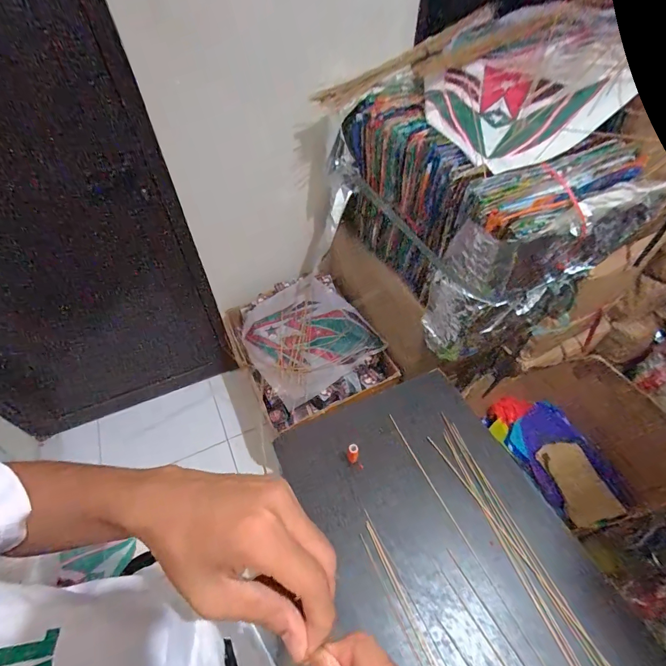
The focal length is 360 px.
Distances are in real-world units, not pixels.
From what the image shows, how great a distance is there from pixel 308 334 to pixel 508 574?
816mm

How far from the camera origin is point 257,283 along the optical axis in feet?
4.272

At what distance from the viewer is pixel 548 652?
1.687 ft

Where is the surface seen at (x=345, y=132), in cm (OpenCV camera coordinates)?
(2.5, -51.8, 94.8)

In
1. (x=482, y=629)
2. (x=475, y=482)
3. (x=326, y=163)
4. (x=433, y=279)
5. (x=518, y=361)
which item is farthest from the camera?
(x=518, y=361)

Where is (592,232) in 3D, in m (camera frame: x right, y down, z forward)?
(0.480, -0.188, 0.716)

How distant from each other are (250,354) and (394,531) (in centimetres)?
72.0

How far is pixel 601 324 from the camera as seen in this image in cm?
132.5

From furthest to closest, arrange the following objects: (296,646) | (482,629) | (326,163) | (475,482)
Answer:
(326,163), (475,482), (482,629), (296,646)

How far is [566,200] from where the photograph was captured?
2.277ft

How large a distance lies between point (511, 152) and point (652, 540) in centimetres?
114.9

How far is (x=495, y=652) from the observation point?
1.711 ft

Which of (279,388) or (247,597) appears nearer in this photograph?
(247,597)

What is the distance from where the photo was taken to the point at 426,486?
64.1 cm

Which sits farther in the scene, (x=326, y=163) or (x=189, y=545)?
(x=326, y=163)

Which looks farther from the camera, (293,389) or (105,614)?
(293,389)

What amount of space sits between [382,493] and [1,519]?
0.535m

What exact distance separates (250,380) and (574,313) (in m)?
0.998

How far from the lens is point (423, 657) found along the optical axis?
1.704 feet

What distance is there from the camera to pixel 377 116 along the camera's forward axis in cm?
84.0

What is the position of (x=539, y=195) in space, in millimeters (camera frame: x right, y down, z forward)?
(369, -248, 688)

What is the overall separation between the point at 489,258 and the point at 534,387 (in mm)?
852

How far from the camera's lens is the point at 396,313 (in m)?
1.157
